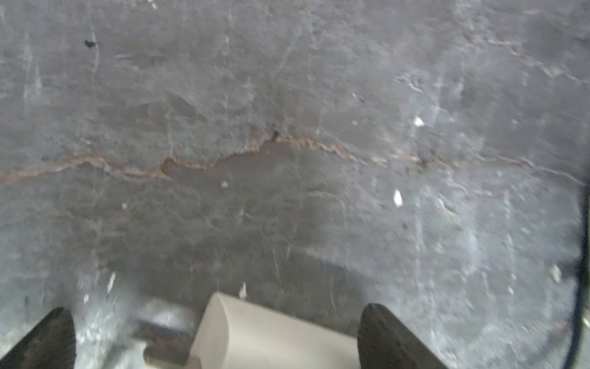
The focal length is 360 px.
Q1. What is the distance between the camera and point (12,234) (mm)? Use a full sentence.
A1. Point (12,234) sits 87 mm from the camera.

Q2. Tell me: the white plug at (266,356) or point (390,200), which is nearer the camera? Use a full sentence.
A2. Of the two, the white plug at (266,356) and point (390,200), the one nearest the camera is the white plug at (266,356).

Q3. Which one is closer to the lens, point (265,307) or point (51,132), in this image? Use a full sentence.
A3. For point (265,307) versus point (51,132), closer to the camera is point (51,132).

